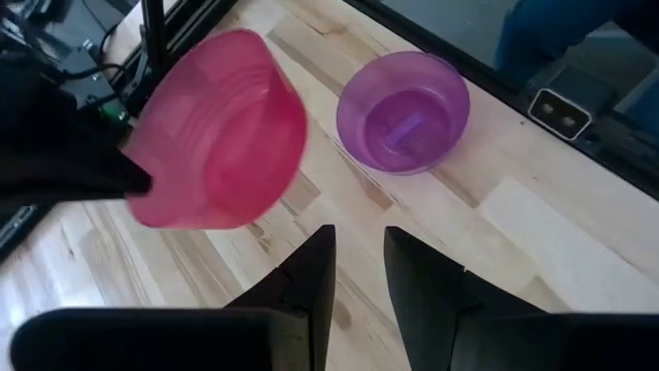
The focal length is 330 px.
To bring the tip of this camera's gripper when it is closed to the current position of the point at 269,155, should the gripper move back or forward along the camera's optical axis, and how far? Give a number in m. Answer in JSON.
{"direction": "forward", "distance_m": 0.069}

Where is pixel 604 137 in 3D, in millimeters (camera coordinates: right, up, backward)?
(211, 40, -255)

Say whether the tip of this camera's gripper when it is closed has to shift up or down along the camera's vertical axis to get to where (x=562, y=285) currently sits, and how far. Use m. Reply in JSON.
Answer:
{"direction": "down", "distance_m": 0.057}

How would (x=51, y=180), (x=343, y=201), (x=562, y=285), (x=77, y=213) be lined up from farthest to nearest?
(x=77, y=213), (x=343, y=201), (x=562, y=285), (x=51, y=180)

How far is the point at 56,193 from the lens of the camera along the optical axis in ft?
0.58

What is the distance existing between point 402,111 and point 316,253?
0.955 feet

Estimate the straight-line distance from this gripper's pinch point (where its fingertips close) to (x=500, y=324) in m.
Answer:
0.07

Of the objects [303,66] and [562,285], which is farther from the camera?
[303,66]

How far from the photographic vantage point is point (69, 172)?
17.3 cm

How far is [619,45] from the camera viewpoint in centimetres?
29.6

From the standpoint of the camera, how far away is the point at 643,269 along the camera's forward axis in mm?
246

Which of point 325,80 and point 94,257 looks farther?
point 94,257

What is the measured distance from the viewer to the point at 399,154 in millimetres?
335

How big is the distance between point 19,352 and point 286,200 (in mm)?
333

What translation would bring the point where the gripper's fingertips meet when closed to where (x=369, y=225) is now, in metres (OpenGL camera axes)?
(0.026, -0.016, -0.219)

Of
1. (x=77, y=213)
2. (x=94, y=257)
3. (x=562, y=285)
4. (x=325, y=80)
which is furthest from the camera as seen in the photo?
(x=77, y=213)

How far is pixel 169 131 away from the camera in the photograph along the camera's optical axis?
0.22 m

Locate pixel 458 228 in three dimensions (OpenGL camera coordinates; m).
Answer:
(0.113, -0.035, -0.299)

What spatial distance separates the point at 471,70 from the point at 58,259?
0.59 metres

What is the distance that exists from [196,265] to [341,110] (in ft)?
0.79

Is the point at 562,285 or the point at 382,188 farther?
the point at 382,188

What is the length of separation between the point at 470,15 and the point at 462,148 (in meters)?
0.15

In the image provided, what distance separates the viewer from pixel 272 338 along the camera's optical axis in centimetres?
3.5

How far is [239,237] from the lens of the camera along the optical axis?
37.6cm

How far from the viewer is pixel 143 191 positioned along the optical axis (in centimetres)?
20.3

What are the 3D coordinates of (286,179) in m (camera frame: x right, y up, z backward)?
(-0.025, 0.005, -0.183)

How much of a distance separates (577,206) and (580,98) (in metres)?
0.09
